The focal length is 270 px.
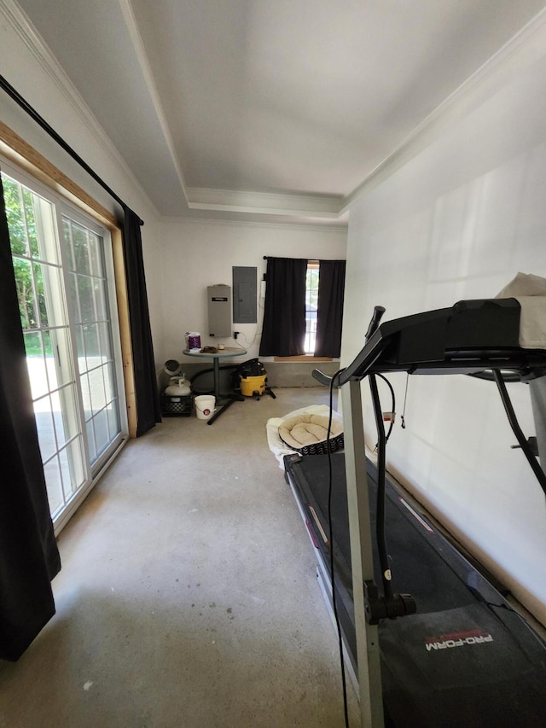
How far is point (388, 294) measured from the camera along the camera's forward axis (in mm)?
2355

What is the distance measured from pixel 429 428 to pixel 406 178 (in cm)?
189

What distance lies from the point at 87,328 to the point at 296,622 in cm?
233

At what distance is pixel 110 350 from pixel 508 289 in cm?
285

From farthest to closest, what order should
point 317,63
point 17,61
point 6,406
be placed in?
point 317,63 → point 17,61 → point 6,406

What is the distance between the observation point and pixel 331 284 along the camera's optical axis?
14.6ft

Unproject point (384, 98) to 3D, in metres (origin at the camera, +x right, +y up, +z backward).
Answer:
(0.80, 1.90, -1.96)

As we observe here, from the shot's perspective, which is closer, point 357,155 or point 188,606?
point 188,606

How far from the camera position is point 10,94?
44.8 inches

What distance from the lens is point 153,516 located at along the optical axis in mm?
1815

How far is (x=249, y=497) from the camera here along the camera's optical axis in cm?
202

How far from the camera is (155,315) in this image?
11.9 ft

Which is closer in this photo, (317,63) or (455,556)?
(455,556)

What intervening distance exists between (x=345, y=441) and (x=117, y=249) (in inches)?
103

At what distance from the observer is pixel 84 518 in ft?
5.88

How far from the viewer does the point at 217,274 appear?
421 cm

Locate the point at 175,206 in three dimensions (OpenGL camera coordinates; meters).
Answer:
(-1.26, 2.03, -3.54)

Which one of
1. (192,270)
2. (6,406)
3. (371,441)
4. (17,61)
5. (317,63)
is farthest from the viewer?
(192,270)

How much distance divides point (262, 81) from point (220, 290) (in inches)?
101

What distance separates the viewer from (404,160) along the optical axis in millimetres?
2521

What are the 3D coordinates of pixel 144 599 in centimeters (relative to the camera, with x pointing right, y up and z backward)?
(-61, -112, -130)

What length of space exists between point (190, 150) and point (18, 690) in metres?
3.64

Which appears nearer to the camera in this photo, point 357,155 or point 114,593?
point 114,593
